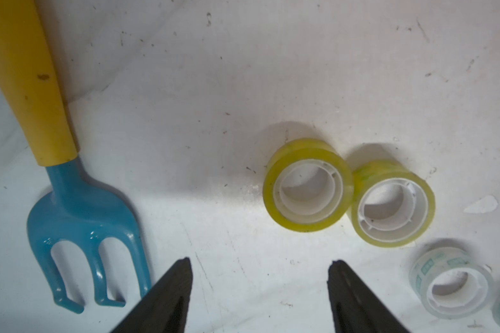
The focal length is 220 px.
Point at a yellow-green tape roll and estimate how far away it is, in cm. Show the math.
Position in the image: (394, 200)
Edges: (353, 201), (435, 206)
Span in the image = √((435 - 353)² + (206 - 201)²) = 82 px
Real span ≈ 4.4 cm
Depth = focal length · real span / span in the image = 220 · 4.4 / 82 = 11.8 cm
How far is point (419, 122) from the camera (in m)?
0.12
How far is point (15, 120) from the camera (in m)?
0.13
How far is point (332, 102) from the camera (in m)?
0.12
